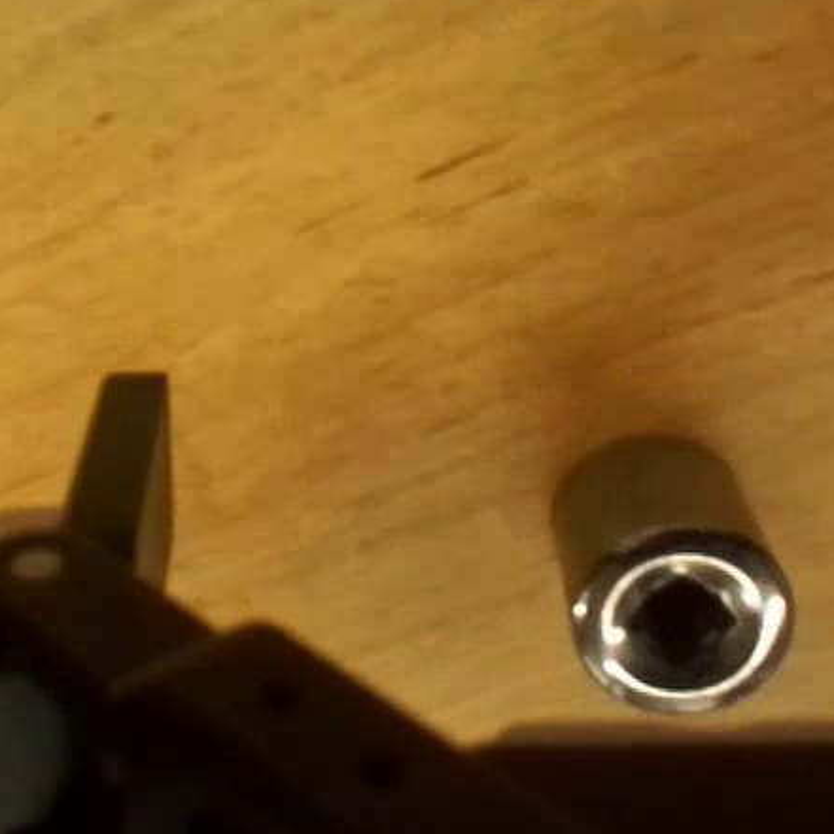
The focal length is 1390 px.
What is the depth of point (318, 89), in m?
0.18
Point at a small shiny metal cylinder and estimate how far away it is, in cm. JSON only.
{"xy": [681, 600], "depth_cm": 17.4}
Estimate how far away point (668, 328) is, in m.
0.19
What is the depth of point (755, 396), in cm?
18.8
